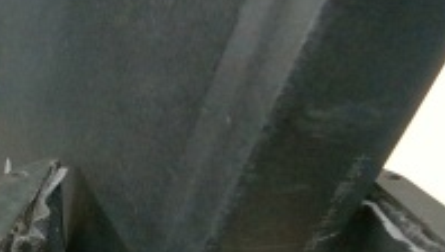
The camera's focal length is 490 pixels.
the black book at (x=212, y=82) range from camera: 6.7cm
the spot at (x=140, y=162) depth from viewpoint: 7.7cm
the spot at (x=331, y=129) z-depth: 6.4cm
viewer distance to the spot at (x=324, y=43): 5.8cm
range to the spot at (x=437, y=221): 7.6cm
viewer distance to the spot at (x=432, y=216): 7.8cm
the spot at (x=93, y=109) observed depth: 8.9cm
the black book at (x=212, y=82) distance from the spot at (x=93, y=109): 3.2cm
